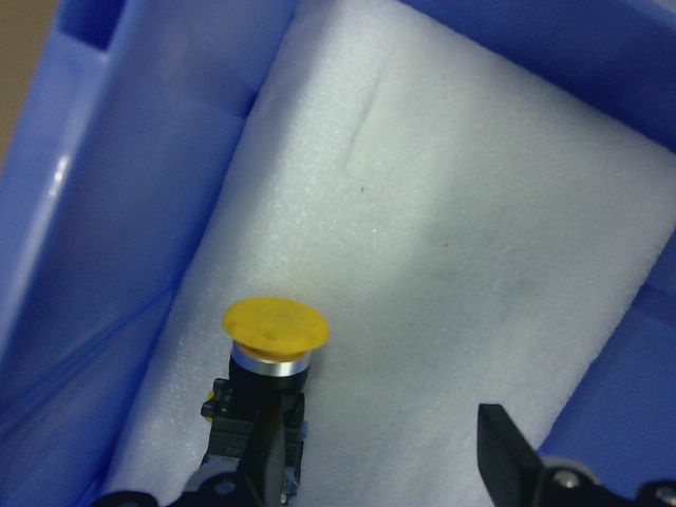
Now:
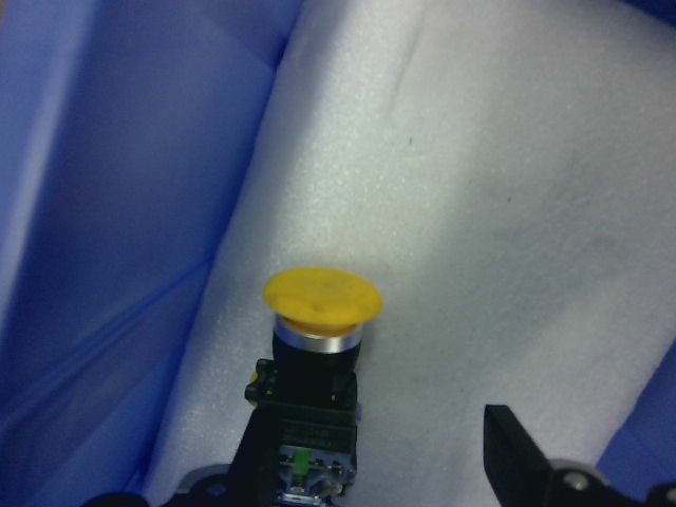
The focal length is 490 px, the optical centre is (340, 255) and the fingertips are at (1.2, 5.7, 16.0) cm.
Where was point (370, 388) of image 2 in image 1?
[316, 408]
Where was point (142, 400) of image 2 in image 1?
[107, 415]
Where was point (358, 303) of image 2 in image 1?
[308, 333]
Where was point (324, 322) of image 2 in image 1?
[276, 349]
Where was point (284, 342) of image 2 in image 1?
[239, 366]
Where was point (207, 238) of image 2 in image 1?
[174, 267]
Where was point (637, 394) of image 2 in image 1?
[553, 420]
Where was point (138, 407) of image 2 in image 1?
[104, 421]
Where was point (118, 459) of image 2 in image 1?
[81, 468]
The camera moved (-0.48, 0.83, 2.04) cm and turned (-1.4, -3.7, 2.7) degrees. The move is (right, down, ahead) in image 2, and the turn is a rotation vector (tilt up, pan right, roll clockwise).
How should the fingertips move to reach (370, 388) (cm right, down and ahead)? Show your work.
In image 1: (316, 408)
Lens distortion: small
Without the rotation = (316, 408) rotated by (1.4, 3.7, -2.7) degrees = (355, 395)
Disparity in x = 355 - 370 = -15 px
Pixels from centre = 355 - 340 = 15 px
Depth = (focal length · move right - pixels from centre · move ahead) / disparity = (490 · (-0.48) - 15 · 2.04) / (-15) = (-235.2 - 30.6) / (-15) = -265.8 / (-15) = 17.7 cm
Right of the camera = (x - centre x) · depth / focal length = (370 - 340) · 17.7 / 490 = 1.1 cm
Down from the camera = (y - centre y) · depth / focal length = (388 - 255) · 17.7 / 490 = 4.8 cm
Offset = (right, down, depth) - fingertips = (1.1, 4.8, 17.7) - (1.2, 5.7, 16.0) = (-0.1, -0.9, 1.7) cm
Between the fingers? no
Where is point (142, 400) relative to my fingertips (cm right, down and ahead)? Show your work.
In image 1: (107, 415)
Lens distortion: small, but the parallax is too slight for a reliable depth
Depth by eye ≈ 16.3 cm
Right of the camera = (x - centre x) · depth / focal length = (142 - 340) · 16.3 / 490 = -6.6 cm
Down from the camera = (y - centre y) · depth / focal length = (400 - 255) · 16.3 / 490 = 4.8 cm
Offset = (right, down, depth) - fingertips = (-6.6, 4.8, 16.3) - (1.2, 5.7, 16.0) = (-7.8, -0.9, 0.3) cm
Between the fingers? no
